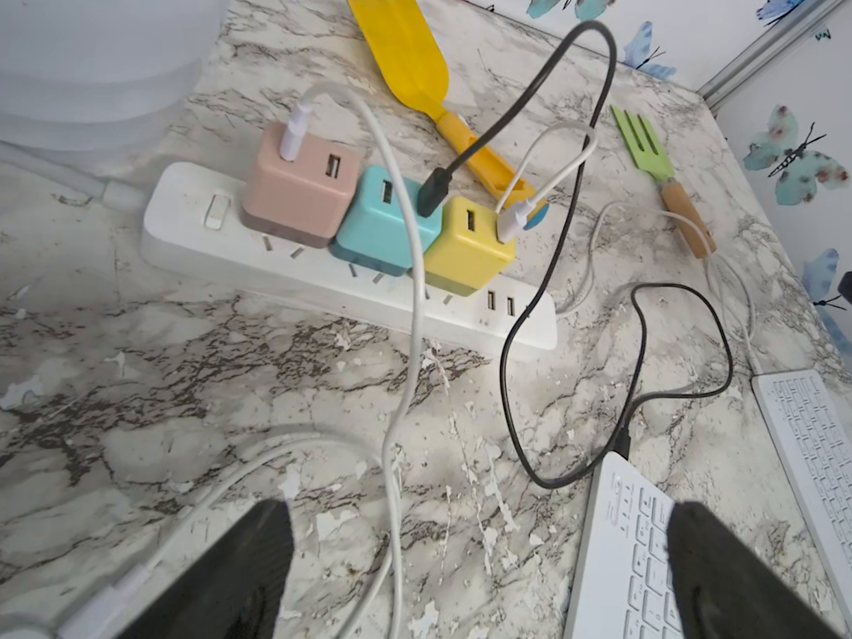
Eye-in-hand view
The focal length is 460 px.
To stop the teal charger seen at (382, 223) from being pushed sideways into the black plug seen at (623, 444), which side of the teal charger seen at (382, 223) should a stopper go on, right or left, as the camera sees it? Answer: Right.
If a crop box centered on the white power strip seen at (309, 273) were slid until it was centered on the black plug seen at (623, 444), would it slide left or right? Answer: Right.
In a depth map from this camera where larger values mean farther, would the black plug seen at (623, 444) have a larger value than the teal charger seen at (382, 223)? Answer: Yes.
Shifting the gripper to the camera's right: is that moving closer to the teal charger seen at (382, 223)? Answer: No.
